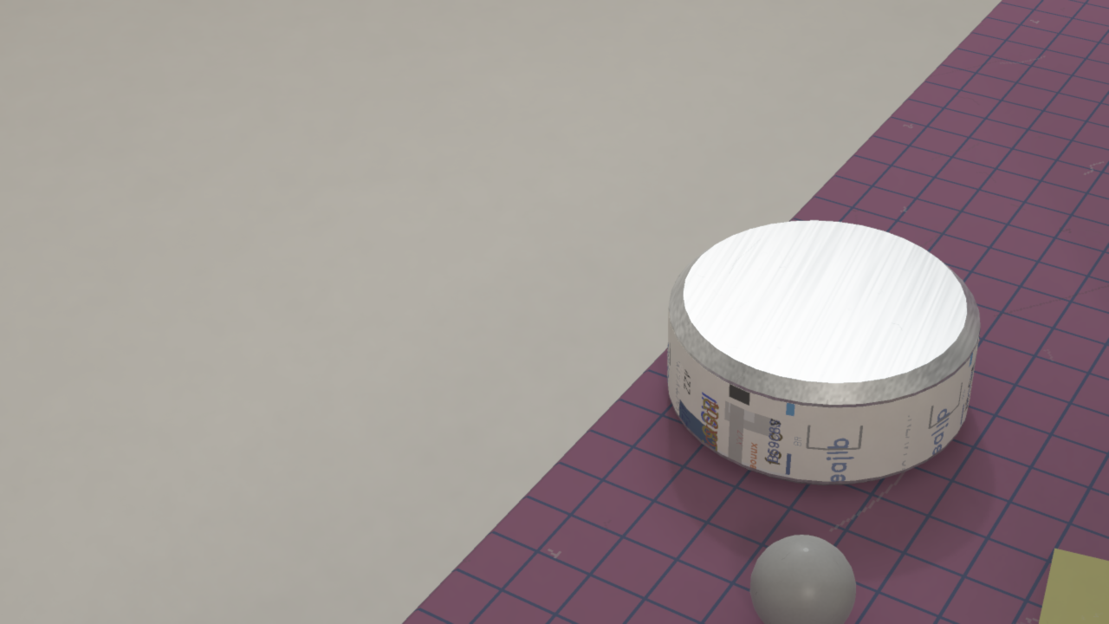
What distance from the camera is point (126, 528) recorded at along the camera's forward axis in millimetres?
1383

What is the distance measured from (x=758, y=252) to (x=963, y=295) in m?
0.06

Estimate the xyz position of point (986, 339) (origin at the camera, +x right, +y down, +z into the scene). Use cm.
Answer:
(12.9, 0.8, 48.5)

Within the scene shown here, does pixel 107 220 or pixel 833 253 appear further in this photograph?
pixel 107 220

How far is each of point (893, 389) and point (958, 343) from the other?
26mm

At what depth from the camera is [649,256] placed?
169.6cm

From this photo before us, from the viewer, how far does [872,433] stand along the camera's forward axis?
420 millimetres

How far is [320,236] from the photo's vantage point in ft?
5.73

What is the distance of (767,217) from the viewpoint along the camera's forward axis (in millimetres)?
1750

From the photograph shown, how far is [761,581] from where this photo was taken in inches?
15.01

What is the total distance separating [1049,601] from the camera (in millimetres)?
396

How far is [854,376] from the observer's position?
0.42 metres

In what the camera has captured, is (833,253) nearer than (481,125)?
Yes

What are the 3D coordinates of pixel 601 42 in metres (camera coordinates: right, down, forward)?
(0.061, -0.349, 2.103)

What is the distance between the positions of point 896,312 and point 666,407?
7.1 centimetres

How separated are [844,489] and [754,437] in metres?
0.03

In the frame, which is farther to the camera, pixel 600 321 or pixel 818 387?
pixel 600 321
